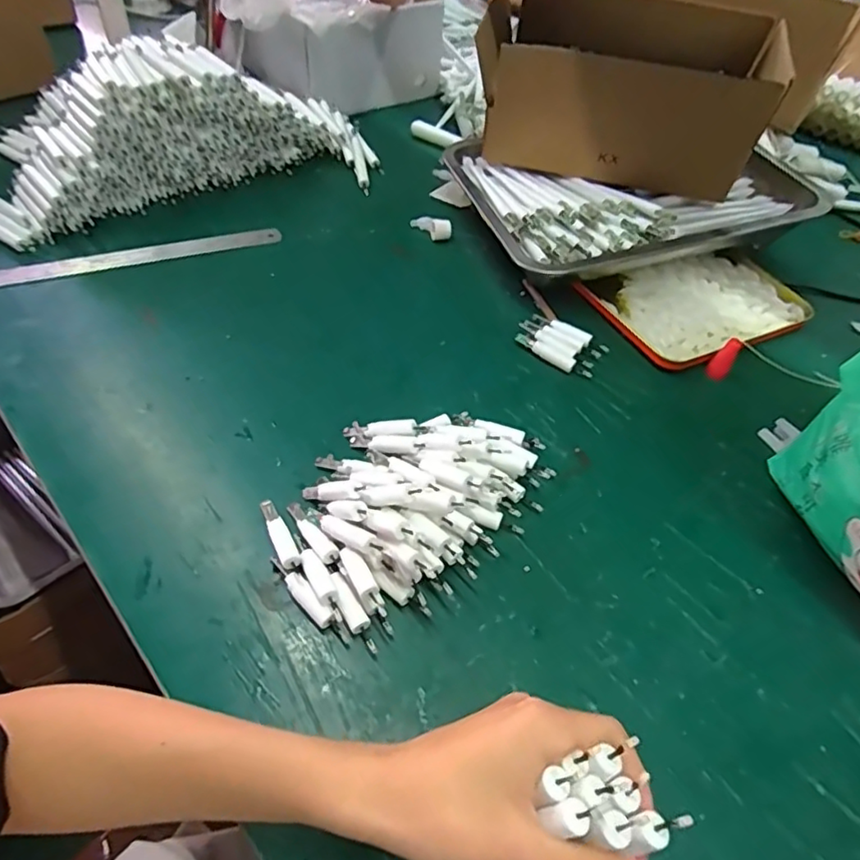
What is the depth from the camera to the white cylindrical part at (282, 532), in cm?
40.9
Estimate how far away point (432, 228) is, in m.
0.663
